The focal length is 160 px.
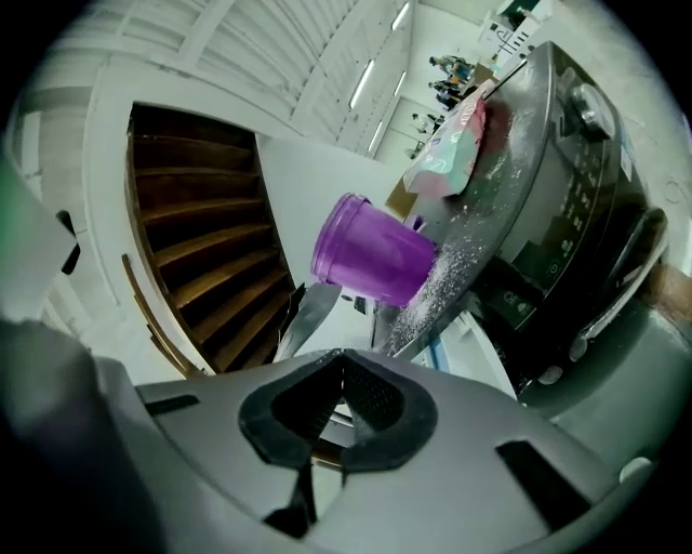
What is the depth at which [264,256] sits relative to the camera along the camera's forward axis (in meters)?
1.517

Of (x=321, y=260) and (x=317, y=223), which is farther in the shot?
(x=317, y=223)

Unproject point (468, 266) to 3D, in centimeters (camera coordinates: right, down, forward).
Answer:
(12.2, -0.4, 14.0)

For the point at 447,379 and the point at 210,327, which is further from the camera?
the point at 210,327

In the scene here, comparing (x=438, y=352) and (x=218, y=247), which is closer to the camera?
(x=438, y=352)

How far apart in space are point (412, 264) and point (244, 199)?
166.5 cm

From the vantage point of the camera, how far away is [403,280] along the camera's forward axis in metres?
0.235

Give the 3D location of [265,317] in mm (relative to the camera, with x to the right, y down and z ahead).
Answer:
(-787, 456, 1478)

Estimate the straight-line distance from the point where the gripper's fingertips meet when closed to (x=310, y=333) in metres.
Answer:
0.422

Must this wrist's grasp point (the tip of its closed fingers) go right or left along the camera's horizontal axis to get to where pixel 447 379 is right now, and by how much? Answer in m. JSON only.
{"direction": "right", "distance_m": 0.056}

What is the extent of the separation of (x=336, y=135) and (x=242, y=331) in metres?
3.928

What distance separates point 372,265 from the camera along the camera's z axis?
0.773 feet

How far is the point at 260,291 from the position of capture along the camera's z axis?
4.680ft

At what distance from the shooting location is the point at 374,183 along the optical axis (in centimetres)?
142.5

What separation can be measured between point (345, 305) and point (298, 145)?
1.651m

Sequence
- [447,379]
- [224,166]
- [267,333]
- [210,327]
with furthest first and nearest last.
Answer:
1. [267,333]
2. [224,166]
3. [210,327]
4. [447,379]

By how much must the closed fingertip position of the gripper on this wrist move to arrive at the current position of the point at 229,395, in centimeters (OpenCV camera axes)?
(-3.9, -0.3, -5.9)

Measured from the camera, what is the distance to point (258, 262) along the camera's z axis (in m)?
1.447

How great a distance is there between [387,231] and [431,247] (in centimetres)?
7.6

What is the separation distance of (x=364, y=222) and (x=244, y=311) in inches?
55.97

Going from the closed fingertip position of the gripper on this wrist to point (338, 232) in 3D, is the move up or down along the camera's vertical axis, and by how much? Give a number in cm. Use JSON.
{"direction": "up", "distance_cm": 10.7}

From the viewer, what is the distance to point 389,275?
9.33 inches

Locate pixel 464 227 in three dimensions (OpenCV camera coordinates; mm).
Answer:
(148, -54, 174)

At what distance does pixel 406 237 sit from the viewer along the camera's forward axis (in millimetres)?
227

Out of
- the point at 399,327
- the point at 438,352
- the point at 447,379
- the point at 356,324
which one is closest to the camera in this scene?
the point at 447,379

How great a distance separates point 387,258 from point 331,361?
6.73 inches

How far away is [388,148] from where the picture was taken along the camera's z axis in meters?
4.310
